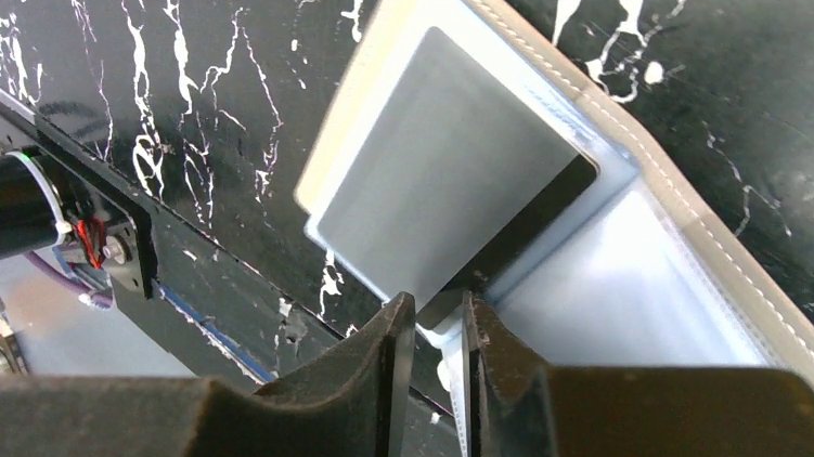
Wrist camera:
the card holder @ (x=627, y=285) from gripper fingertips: 5.8 centimeters
